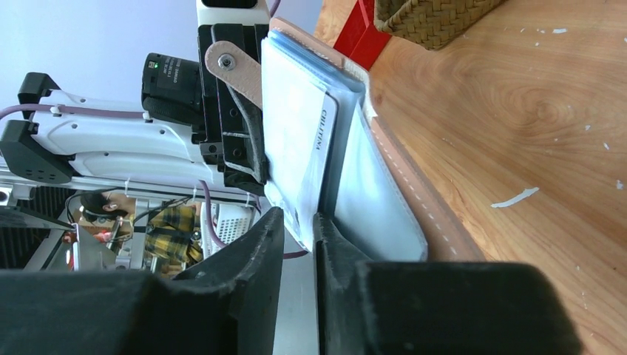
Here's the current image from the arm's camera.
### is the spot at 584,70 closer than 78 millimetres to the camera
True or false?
false

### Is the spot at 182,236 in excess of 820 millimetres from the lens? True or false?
true

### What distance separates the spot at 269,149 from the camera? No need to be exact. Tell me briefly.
170 millimetres or so.

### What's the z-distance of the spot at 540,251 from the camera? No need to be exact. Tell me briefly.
Its depth is about 185 millimetres.

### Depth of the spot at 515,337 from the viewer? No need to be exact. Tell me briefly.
It's roughly 29 millimetres from the lens.

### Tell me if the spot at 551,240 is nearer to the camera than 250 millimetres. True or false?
true

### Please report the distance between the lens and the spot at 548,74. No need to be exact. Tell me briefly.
195 millimetres, roughly.

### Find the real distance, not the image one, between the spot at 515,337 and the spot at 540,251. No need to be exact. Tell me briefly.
They're about 197 millimetres apart.

